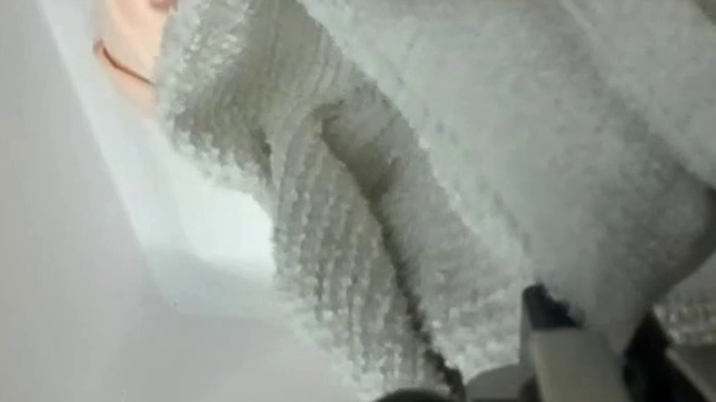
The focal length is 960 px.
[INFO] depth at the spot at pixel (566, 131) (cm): 14.7
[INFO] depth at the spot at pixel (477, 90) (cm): 15.1
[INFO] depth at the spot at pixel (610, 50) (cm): 14.6
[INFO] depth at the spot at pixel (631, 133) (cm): 14.4
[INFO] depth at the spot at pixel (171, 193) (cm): 60.9
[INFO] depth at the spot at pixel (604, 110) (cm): 14.6
